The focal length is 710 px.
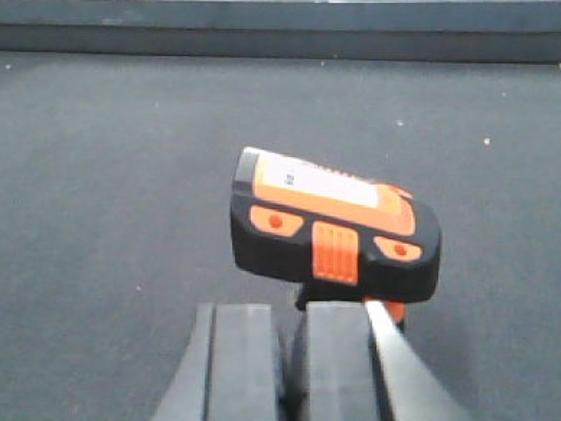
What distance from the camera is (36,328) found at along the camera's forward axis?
52.2cm

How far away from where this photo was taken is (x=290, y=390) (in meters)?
0.10

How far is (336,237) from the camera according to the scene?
12.45 inches

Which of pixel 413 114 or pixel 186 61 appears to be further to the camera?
pixel 186 61

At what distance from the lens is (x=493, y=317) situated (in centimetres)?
50.5

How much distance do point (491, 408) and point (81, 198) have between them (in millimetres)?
407

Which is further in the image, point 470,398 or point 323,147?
point 323,147

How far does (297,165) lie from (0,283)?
0.33 metres

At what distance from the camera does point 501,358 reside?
0.47 meters

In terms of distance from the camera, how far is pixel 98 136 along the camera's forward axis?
772 mm

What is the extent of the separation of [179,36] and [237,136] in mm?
260

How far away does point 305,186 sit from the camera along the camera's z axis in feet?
1.07

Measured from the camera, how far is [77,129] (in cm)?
78.8

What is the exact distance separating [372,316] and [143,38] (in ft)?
2.94

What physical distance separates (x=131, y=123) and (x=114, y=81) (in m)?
0.13

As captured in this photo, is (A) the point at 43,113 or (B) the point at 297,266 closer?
(B) the point at 297,266

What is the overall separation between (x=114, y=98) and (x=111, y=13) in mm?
160

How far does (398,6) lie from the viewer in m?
0.86

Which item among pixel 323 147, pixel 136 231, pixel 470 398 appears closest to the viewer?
pixel 470 398

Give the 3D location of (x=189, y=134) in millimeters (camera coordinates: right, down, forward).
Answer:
(-98, -81, 761)

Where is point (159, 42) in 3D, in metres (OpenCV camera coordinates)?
(-0.164, -0.227, 0.952)

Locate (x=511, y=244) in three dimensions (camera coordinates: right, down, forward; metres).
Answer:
(0.183, 0.027, 0.573)

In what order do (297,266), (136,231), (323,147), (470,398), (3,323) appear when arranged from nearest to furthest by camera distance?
(297,266) → (470,398) → (3,323) → (136,231) → (323,147)
